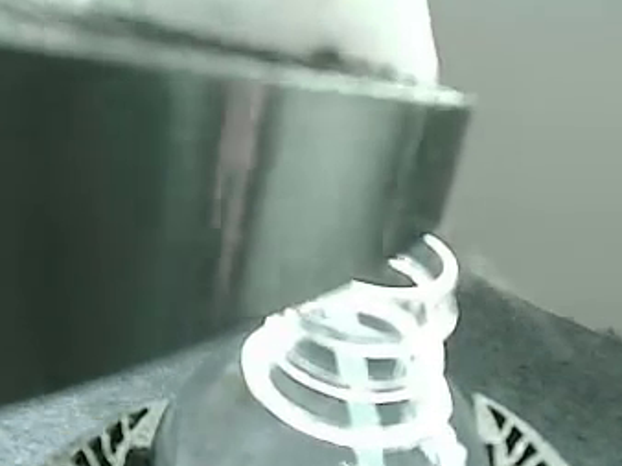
Going by depth from the camera, is pixel x=586, y=450 the nearer one relative to pixel x=519, y=94? Answer yes or no.
Answer:
Yes.
Is pixel x=587, y=341 nearer than 86 cm to the camera or not? Answer yes or no.
Answer:
Yes.
Give me the range from the camera to pixel x=462, y=85. Use centimeters. Leave out the unit.
Answer:
45.5
